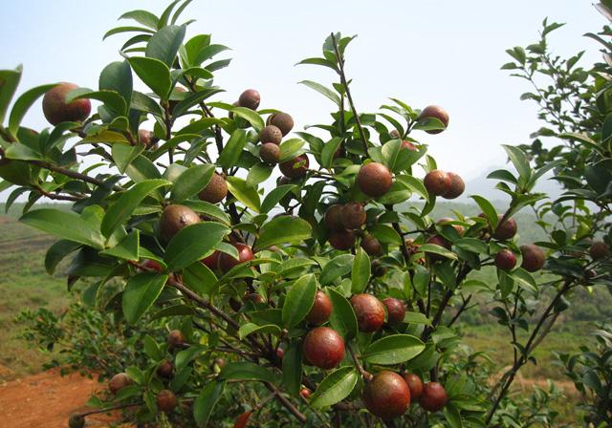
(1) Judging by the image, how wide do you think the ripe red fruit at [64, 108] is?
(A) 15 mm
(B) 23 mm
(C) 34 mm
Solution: (C)
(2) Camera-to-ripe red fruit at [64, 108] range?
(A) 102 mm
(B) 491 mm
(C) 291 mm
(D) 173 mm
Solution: (B)
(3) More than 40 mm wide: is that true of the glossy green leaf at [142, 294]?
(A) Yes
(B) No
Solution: (B)
